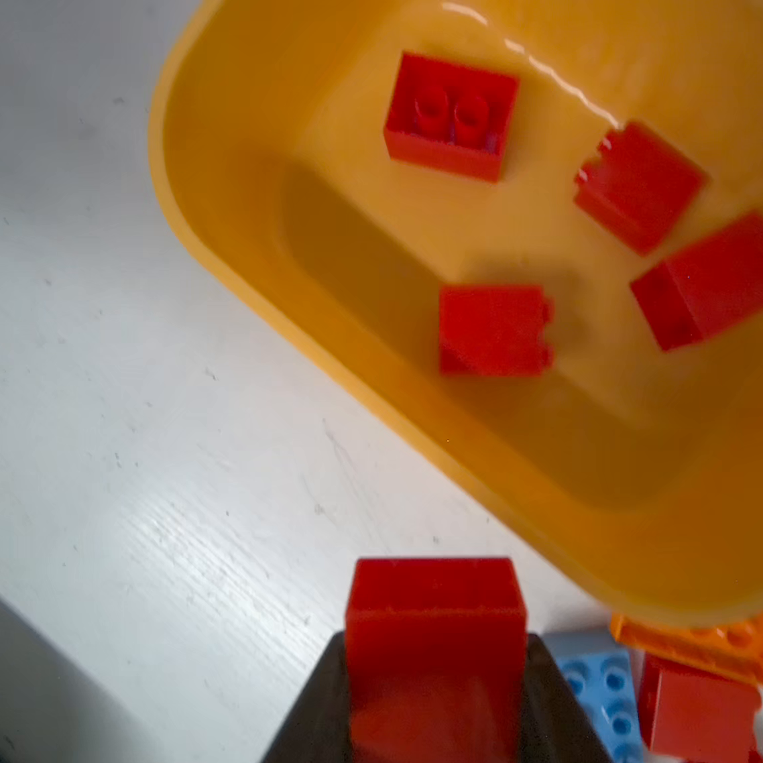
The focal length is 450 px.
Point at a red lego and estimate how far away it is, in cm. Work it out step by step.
Location: (450, 102)
Endpoints: (391, 103), (507, 130)
Span in pixels = √((507 - 391)² + (130 - 103)²) = 119 px
Real span ≈ 4.7 cm
Distance from the camera = focal length × real span / span in pixels = 450 × 4.7 / 119 = 17.8 cm
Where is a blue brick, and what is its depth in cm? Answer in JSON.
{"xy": [593, 663], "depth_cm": 17.7}
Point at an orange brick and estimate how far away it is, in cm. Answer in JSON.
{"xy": [737, 652], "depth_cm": 18.0}
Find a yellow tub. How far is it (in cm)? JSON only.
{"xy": [683, 473], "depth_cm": 18.9}
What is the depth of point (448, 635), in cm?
7.8
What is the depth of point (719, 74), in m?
0.152
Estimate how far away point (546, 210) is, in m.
0.195
